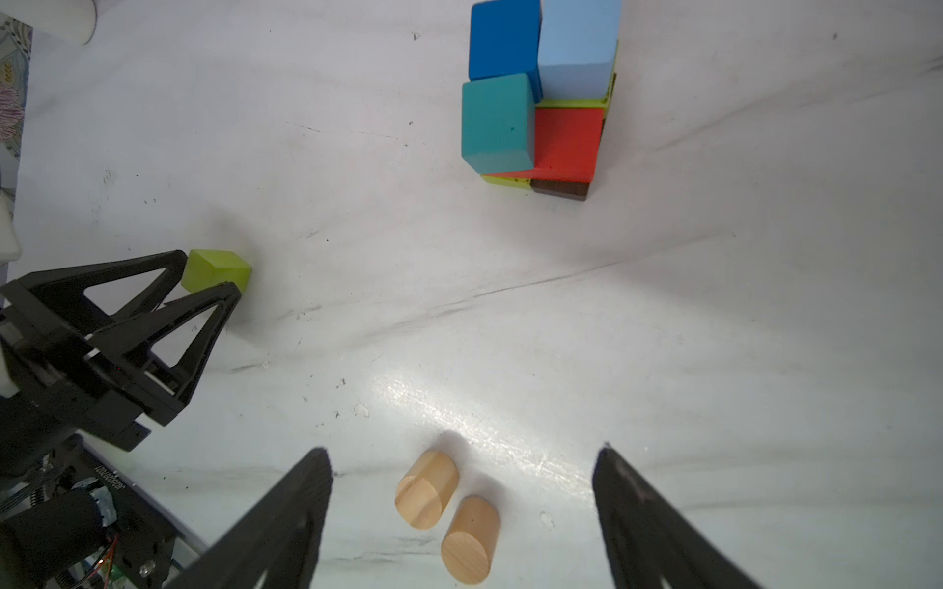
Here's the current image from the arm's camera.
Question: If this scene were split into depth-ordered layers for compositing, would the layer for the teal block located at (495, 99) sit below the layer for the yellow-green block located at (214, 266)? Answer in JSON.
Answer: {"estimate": "no"}

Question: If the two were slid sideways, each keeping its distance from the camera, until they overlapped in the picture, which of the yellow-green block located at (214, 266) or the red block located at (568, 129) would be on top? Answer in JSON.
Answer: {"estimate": "the red block"}

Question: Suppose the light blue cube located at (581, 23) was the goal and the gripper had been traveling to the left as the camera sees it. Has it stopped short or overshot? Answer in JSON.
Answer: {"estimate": "overshot"}

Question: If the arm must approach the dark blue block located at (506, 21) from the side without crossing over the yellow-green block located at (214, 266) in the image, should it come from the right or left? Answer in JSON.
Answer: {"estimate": "right"}

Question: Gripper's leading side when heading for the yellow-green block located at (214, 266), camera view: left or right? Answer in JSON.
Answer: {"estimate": "left"}

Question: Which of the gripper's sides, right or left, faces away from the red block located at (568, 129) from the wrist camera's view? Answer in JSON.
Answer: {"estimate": "left"}

